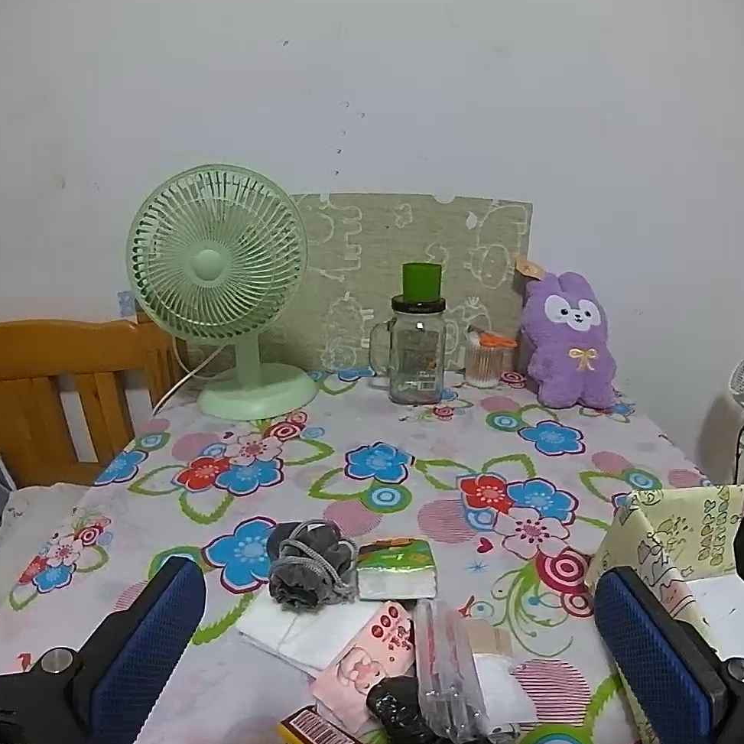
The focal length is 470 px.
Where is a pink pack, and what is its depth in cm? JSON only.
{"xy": [367, 667], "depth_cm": 25.6}
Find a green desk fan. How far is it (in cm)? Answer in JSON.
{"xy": [222, 284], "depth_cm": 47.6}
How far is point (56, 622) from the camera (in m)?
0.273
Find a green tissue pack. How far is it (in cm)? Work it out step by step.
Position in the image: (397, 567)
Opposite edges: (359, 571), (435, 567)
Size in pixels = √((435 - 359)² + (571 - 567)²) = 76 px
Actual size ≈ 5.0 cm
Distance from the camera = focal length × actual size / size in pixels = 470 × 5.0 / 76 = 30.9 cm
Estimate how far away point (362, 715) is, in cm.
23.5
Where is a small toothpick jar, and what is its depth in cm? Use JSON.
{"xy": [485, 361], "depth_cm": 68.6}
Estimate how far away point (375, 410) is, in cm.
62.5
